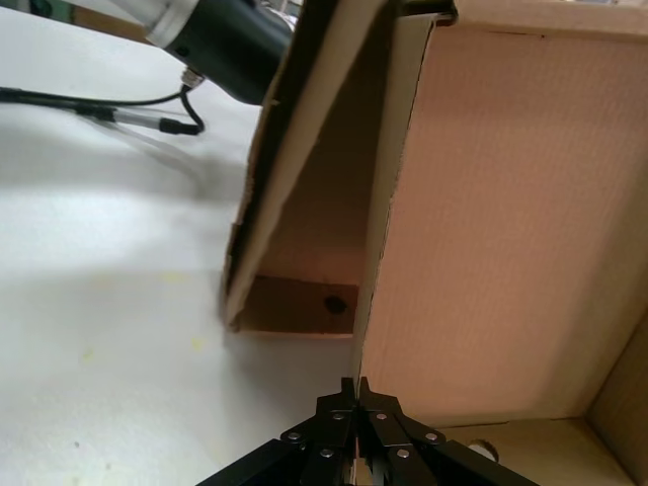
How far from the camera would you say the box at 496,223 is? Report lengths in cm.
It's 18.3 cm away.
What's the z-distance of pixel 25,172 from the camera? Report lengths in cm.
Approximately 26.7 cm.
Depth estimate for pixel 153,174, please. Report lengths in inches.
Somewhere near 12.8 in.
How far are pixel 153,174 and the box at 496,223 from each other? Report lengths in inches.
Around 10.5 in, point to point.
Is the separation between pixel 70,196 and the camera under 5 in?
no
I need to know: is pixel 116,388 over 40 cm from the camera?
no
